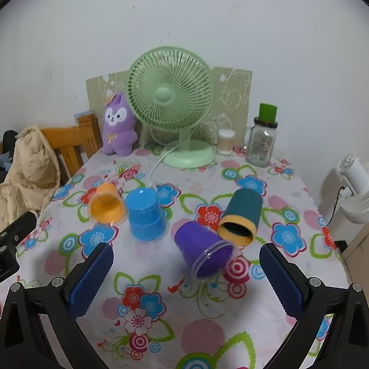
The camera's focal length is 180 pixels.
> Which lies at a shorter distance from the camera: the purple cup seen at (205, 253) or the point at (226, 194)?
The purple cup seen at (205, 253).
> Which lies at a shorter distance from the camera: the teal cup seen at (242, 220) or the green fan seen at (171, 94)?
The teal cup.
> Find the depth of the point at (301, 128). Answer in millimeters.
532 mm.
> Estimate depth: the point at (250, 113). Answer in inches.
21.3 in.
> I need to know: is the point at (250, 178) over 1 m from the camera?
No.
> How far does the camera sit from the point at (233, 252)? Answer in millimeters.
242 mm.
